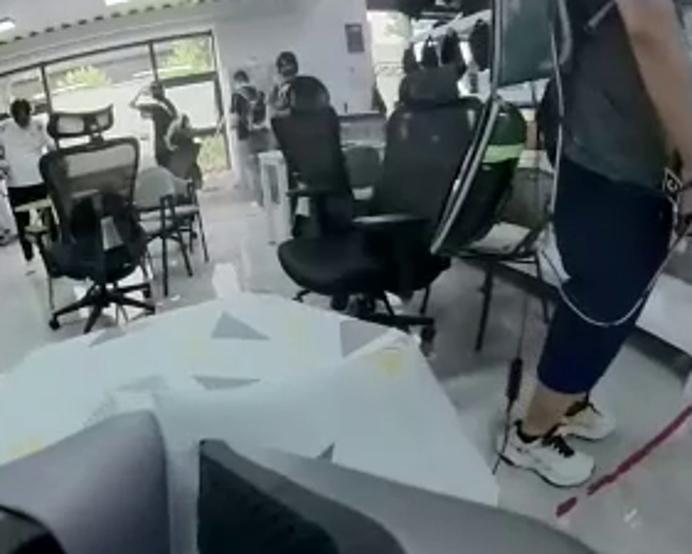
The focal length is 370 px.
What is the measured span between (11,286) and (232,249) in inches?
79.08

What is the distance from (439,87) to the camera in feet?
4.44

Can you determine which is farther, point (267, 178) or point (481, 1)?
point (267, 178)

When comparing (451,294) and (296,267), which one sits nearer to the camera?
(296,267)

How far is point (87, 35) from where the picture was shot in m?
3.26

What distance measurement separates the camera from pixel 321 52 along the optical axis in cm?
468.8

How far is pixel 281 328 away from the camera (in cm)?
50.7

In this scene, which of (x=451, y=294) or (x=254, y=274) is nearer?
(x=451, y=294)

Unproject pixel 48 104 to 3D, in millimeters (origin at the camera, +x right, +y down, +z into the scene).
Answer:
(-3527, -2266, 3330)

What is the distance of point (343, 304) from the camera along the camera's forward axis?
4.894 feet

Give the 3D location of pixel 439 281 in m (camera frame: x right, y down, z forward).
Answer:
(0.541, 0.029, 2.296)

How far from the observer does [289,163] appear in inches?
69.85

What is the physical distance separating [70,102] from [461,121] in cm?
462.1

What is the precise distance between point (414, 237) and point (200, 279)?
1.65 metres

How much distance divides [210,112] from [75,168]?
3518 millimetres

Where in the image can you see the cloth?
[232,365]

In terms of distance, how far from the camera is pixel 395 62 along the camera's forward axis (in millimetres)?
5220

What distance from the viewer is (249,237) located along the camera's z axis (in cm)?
324.3
